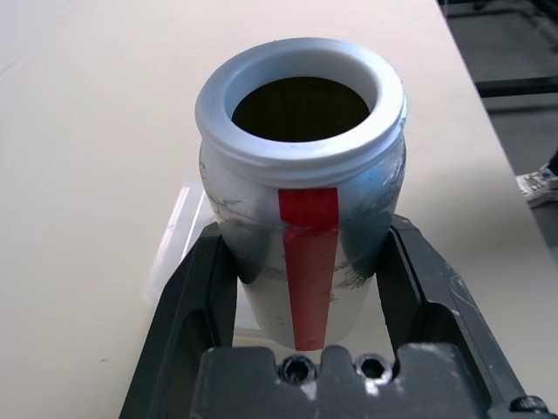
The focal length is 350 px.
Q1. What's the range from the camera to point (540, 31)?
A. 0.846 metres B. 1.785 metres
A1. B

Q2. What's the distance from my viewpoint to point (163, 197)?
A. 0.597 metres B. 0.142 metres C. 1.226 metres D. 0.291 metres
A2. D

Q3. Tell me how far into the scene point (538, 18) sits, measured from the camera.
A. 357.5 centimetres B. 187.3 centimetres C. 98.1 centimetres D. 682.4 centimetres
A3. B

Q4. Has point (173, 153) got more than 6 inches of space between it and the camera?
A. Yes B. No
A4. A

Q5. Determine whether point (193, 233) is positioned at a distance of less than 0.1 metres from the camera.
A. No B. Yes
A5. A

